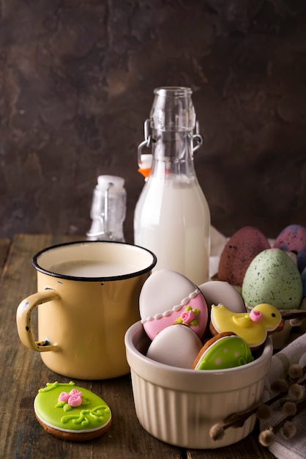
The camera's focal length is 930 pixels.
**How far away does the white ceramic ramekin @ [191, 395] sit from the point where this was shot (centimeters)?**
about 55 cm

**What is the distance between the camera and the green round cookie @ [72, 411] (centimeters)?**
about 58 cm

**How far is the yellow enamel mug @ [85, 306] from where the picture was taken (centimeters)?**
about 63 cm

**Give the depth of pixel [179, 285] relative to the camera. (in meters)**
about 0.62 m

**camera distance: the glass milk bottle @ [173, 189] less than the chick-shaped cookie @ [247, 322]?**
nope

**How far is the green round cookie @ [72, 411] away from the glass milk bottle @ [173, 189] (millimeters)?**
about 249 mm

